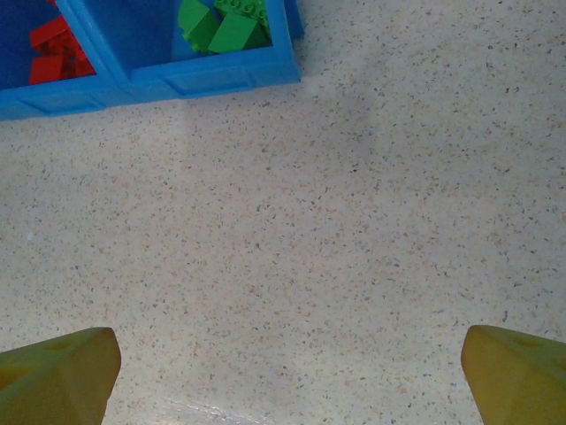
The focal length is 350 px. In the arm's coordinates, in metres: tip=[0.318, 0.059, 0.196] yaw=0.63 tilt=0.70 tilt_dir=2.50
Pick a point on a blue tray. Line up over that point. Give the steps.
Blue tray: at (138, 53)
Where the gripper would land: (345, 308)
Gap right in the image ~ -0.164 m
Gap up in the image ~ 0.215 m
Image right, in the arm's axes = (cos(yaw), sin(yaw)) = (cos(0.63), sin(0.63)) = (0.808, 0.589)
Image up, in the arm's axes = (-sin(yaw), cos(yaw)) = (-0.589, 0.808)
Move = gap right * image right + gap up * image up = -0.164 * (0.808, 0.589) + 0.215 * (-0.589, 0.808) = (-0.259, 0.077) m
New position = tip + move = (0.318, 0.059) + (-0.259, 0.077) = (0.059, 0.136) m
Length of the move = sqrt((-0.259)**2 + 0.077**2) = 0.270 m
Lined up before moving (within 0.02 m)? 0.270 >= 0.02, so no
